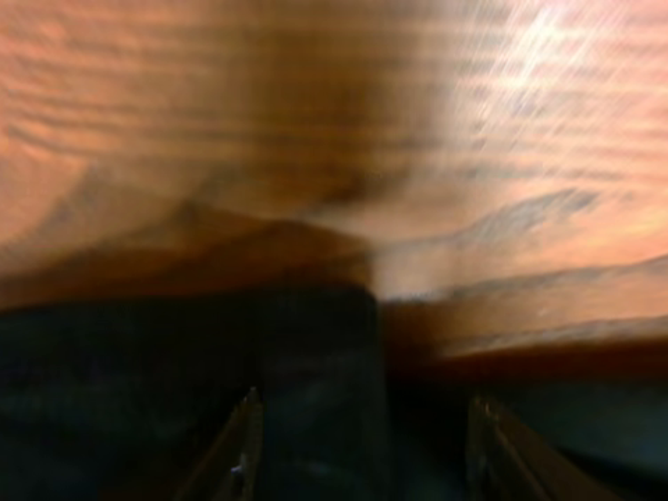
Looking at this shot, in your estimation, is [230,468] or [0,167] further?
[0,167]

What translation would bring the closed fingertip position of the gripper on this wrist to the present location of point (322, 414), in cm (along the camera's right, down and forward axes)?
(-0.9, 1.1, 3.0)

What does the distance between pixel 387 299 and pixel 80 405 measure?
3.71 inches

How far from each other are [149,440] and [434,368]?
0.280 feet

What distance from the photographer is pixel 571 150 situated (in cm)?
9.8

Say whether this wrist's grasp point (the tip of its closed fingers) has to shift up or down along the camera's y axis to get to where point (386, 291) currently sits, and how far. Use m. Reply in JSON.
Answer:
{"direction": "up", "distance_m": 0.023}

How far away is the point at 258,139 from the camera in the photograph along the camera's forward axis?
10.6cm

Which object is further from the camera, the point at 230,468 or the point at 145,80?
the point at 145,80

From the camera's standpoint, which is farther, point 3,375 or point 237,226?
point 3,375

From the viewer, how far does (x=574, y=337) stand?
0.113 metres

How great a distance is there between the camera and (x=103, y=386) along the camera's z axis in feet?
0.433

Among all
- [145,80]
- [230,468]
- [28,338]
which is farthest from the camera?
[28,338]

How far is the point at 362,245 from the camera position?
4.41 inches

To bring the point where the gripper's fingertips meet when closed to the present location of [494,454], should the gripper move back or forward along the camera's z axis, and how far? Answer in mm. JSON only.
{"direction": "back", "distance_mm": 21}

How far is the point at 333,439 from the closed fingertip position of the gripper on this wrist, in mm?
37

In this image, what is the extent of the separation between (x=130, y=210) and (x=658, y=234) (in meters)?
0.129

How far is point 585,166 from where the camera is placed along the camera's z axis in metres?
0.099

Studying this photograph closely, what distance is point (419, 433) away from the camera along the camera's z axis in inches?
4.94

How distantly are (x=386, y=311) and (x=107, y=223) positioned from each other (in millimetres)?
74

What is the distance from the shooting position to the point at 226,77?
103 millimetres

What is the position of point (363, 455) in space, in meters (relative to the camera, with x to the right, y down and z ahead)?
(0.009, 0.057, 0.125)

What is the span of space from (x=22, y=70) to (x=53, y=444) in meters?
0.104

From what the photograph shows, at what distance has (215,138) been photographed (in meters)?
0.108

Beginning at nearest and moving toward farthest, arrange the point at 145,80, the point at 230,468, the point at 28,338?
the point at 230,468, the point at 145,80, the point at 28,338

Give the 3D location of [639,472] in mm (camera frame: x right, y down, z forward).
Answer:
(86, 63, 121)

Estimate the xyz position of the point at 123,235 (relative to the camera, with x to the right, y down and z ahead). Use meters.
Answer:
(-0.054, -0.004, 0.119)

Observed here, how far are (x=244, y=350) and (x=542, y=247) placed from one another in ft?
0.267
